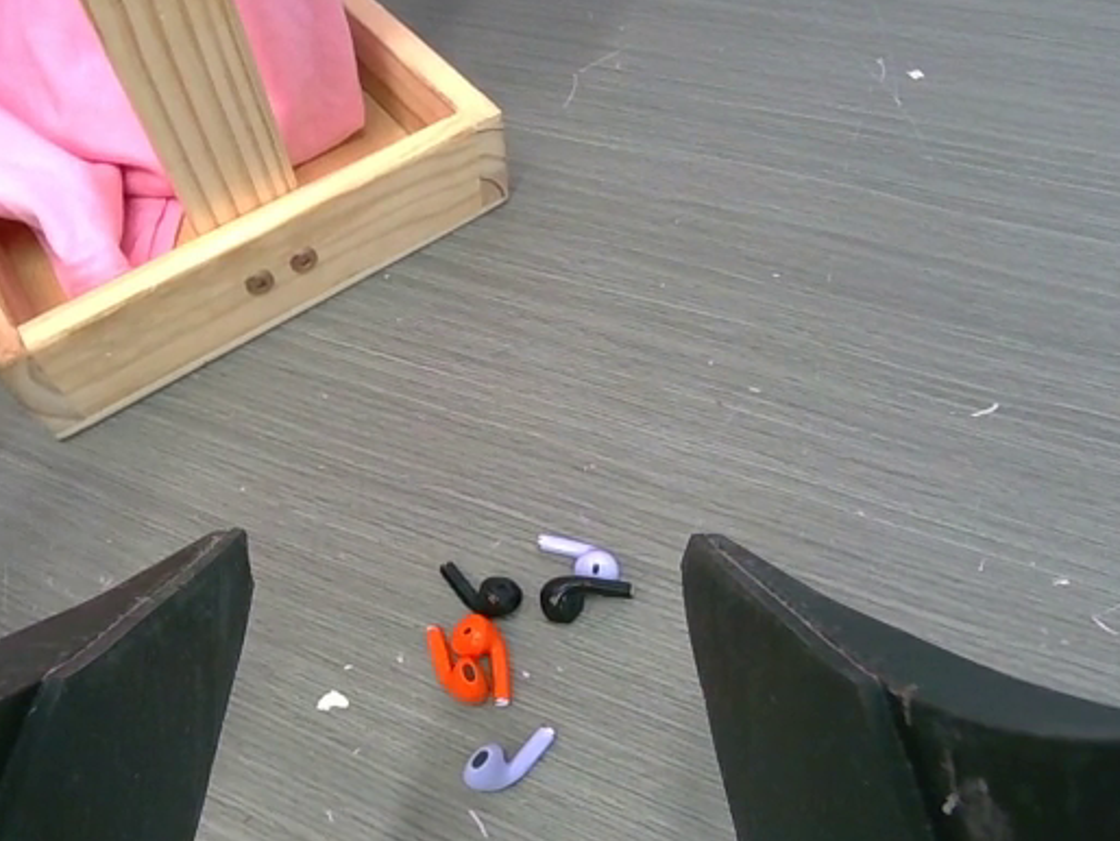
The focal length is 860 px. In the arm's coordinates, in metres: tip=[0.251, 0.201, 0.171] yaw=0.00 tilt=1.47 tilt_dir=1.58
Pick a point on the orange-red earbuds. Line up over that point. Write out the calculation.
Orange-red earbuds: at (469, 661)
Spot straight below the gripper: (519, 769)
Gap right in the picture ≈ -0.015 m
Gap up in the picture ≈ 0.034 m
Picture right, in the arm's axes = (cos(yaw), sin(yaw)) = (cos(0.00), sin(0.00)) = (1.000, 0.000)
Picture up, in the arm's axes = (-sin(yaw), cos(yaw)) = (0.000, 1.000)
Move = gap right * picture right + gap up * picture up = -0.015 * (1.000, 0.000) + 0.034 * (0.000, 1.000) = (-0.015, 0.034) m
Goal = tip + move = (0.251, 0.201) + (-0.015, 0.034) = (0.236, 0.235) m
Length of the move = sqrt((-0.015)^2 + 0.034^2) = 0.037 m
Lined up before moving (within 0.02 m)? 0.037 >= 0.02, so no
